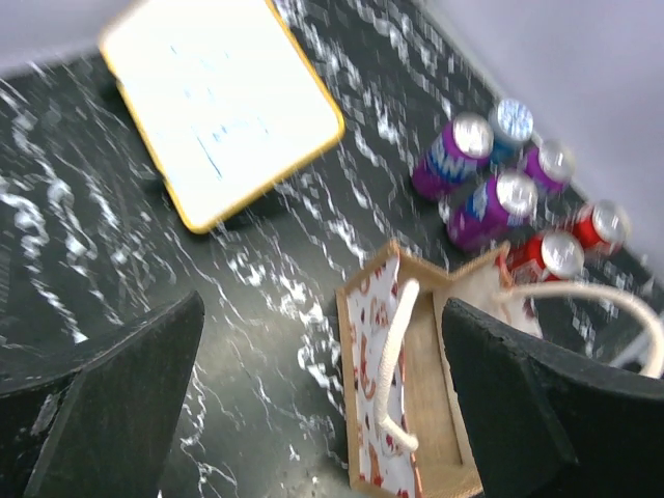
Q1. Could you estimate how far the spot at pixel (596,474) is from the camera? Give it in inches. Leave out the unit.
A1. 2.8

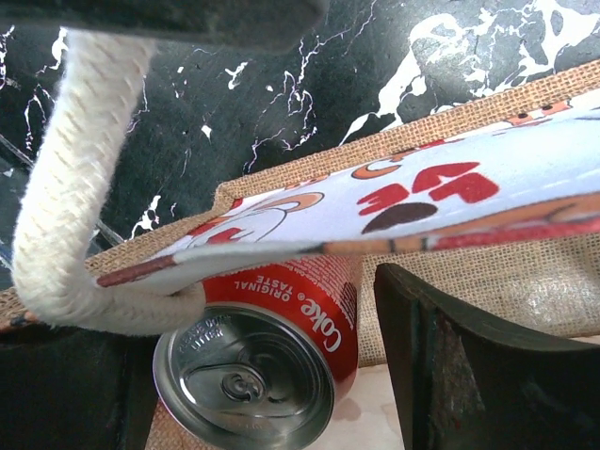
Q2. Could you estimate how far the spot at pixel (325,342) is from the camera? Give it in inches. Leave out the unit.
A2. 4.1

